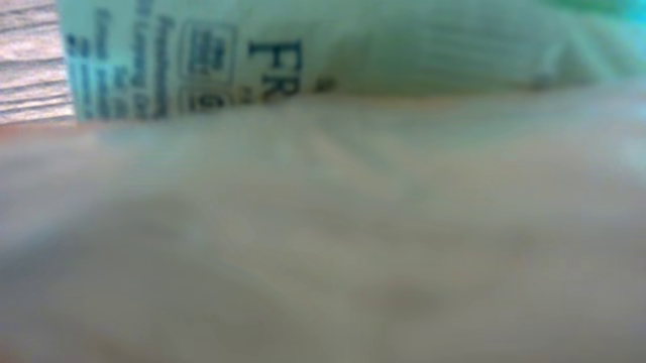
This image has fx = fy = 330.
How much distance separates the camera from the point at x=27, y=40? Answer: Looks like 4.7 inches.
Quick one: depth of the point at x=60, y=47? Answer: The point at x=60, y=47 sits about 4.8 inches away.
Work out how far the point at x=64, y=72 is from the camera's viewpoint. Answer: Looks like 4.9 inches.
